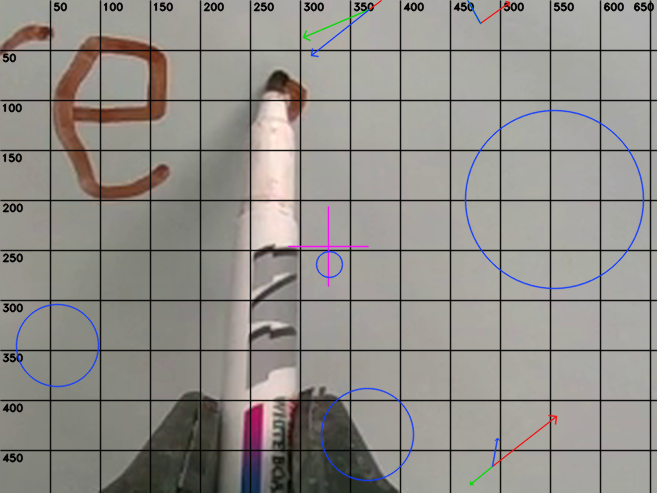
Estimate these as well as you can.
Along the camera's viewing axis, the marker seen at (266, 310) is 0.15 m out.
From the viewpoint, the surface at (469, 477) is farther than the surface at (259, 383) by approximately 0.11 m.
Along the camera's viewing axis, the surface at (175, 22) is 0.18 m out.
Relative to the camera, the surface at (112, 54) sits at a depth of 0.18 m.
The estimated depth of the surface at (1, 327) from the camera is 0.22 m.
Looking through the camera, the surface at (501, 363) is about 0.23 m away.
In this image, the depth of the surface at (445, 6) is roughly 0.18 m.
